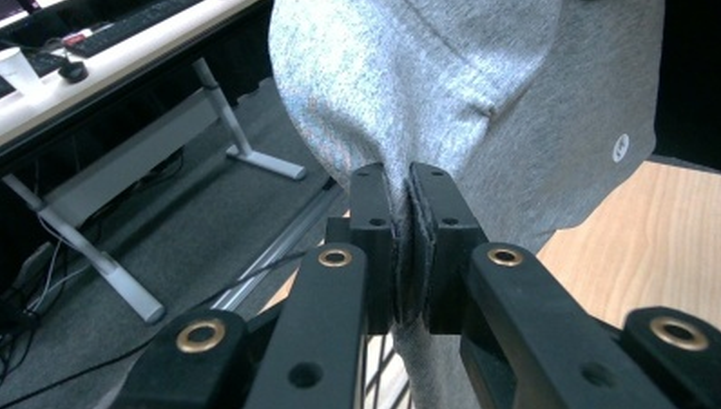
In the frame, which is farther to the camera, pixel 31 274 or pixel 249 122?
pixel 249 122

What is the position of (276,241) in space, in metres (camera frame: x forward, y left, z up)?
(1.488, 0.316, -0.140)

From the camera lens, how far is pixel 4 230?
1583 mm

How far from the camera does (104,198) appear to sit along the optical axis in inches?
56.96

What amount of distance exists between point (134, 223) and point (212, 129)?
2.298 feet

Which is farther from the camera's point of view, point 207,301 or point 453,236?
point 207,301

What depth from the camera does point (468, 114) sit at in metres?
0.159

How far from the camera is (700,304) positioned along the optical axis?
1.230ft

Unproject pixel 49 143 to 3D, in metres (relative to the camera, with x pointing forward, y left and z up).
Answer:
(0.805, 0.630, 0.123)

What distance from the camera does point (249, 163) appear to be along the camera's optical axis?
1.889m

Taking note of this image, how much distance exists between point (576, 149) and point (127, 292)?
1.575 meters

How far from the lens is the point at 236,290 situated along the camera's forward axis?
1.363 metres

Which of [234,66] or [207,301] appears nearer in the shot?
[207,301]

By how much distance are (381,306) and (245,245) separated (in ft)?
4.903

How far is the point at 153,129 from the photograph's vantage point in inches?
60.51

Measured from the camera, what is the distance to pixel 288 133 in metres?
1.986

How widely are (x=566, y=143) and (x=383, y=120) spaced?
0.134 m

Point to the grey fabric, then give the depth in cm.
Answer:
(457, 75), 15.7 cm

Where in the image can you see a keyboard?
[134, 20]
